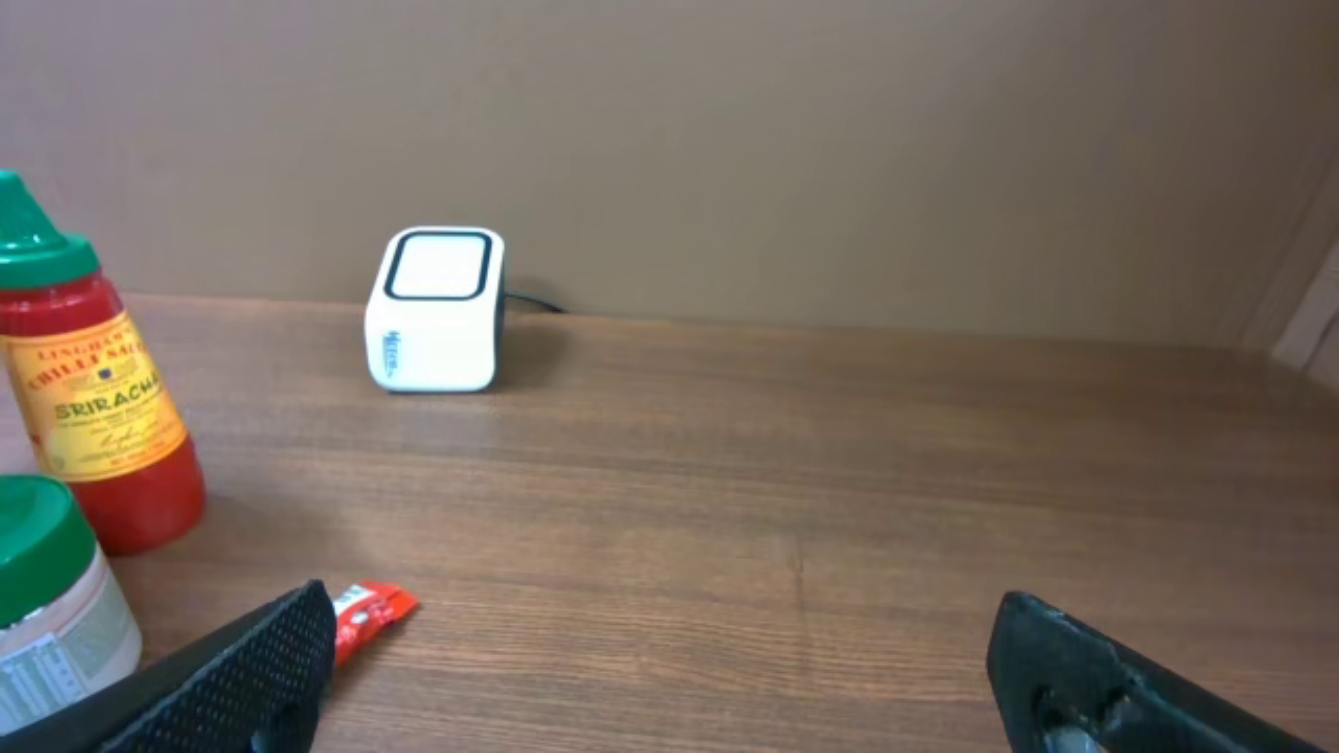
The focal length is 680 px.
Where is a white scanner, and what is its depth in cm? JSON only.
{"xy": [434, 306], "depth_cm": 47.7}
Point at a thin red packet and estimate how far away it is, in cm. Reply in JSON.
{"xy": [373, 603], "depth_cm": 30.6}
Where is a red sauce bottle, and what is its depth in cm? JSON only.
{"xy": [114, 446], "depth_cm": 31.2}
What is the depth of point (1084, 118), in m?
0.541
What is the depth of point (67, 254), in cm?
28.5
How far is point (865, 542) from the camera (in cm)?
37.1
